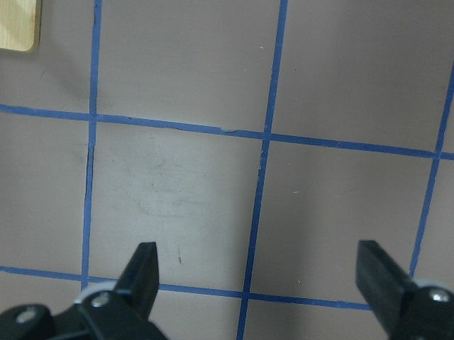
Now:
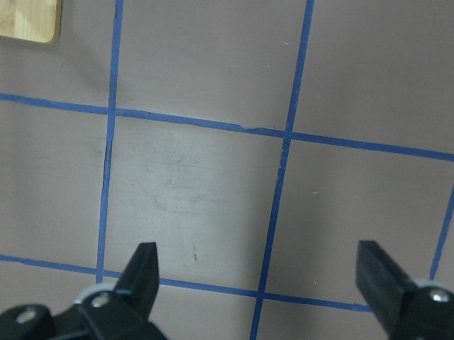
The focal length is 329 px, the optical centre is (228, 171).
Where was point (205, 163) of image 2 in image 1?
[186, 166]
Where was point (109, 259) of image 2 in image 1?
[94, 265]
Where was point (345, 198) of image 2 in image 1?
[325, 197]
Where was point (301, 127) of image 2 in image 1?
[279, 128]
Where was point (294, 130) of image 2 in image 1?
[272, 131]
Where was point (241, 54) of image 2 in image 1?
[219, 58]
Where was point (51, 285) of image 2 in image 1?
[36, 293]
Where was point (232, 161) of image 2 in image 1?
[213, 164]
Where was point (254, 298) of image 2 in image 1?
[239, 299]
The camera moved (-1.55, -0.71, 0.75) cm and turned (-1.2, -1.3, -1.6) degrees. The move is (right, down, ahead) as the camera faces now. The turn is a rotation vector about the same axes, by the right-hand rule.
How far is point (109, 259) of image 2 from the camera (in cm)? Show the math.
In image 1: (94, 265)
Lens distortion: small
Without the rotation = (94, 265) rotated by (1.2, 1.3, 1.6) degrees = (101, 253)
Shift in x = 101 − 109 = -8 px, too small to triangulate
Depth ≈ 47.9 cm
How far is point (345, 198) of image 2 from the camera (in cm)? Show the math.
In image 1: (325, 197)
Lens distortion: small
Without the rotation = (325, 197) rotated by (1.2, 1.3, 1.6) degrees = (332, 193)
Shift in x = 332 − 345 = -13 px
Pixels from centre = 332 − 228 = 104 px
Depth = (focal length × move right − pixels from centre × move ahead) / shift = (329 × (-1.55) − 104 × 0.75) / (-13) = (-509.95 − 78) / (-13) = -587.95 / (-13) = 45.2 cm
